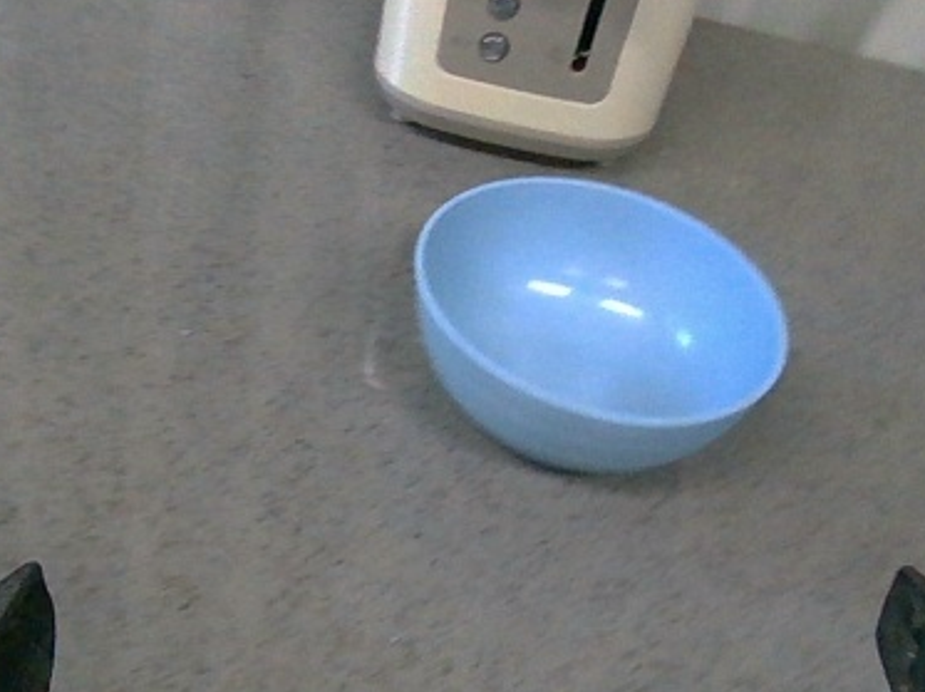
Operator: Ignoring left-right and up-down, how far ahead of the fingers along the gripper's pointing direction is the blue bowl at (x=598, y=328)?
(A) 289 mm (B) 451 mm (C) 185 mm (D) 706 mm
Robot: (A)
Operator: On which side, left or right, of the fingers is the blue bowl?
(A) right (B) left
Robot: (A)
